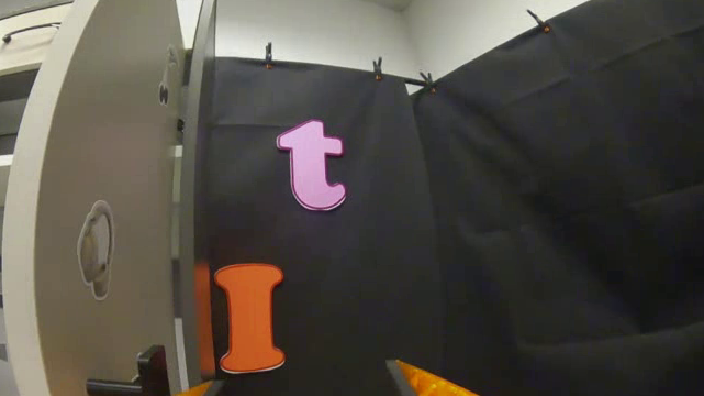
As for pixel 60,108 and pixel 275,378, the farther away is pixel 275,378.
Of pixel 91,76 and pixel 292,241, the lower depth value goes to pixel 91,76.
The camera is separated from pixel 20,205 by 8.3 cm.
